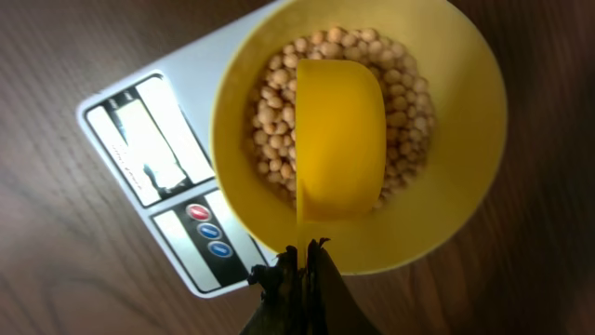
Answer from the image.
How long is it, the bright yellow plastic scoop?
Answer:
54 mm
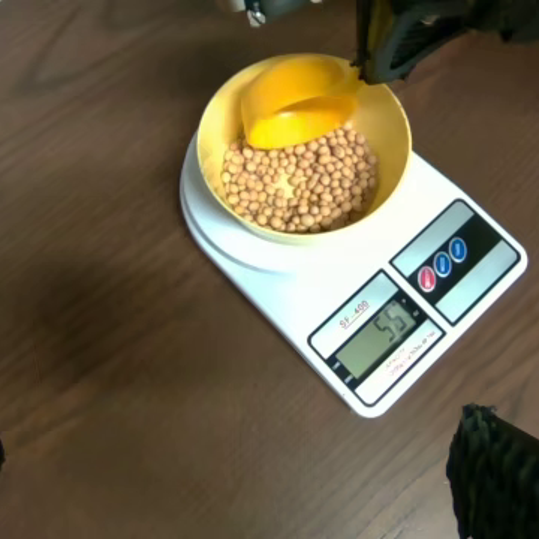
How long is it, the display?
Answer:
52 mm
